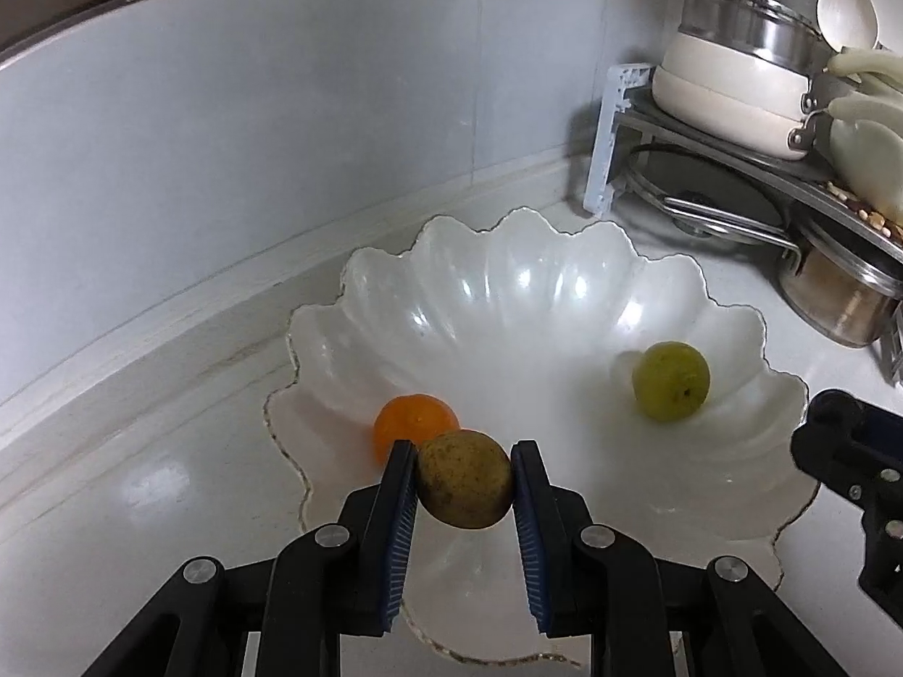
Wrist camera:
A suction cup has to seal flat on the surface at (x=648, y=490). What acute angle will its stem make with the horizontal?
83°
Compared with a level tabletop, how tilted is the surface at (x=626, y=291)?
54°
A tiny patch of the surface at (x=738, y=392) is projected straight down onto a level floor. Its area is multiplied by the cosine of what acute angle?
54°
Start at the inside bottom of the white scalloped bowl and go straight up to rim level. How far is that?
6 cm
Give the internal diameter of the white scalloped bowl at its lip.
26 cm
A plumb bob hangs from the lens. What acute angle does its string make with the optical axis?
46°
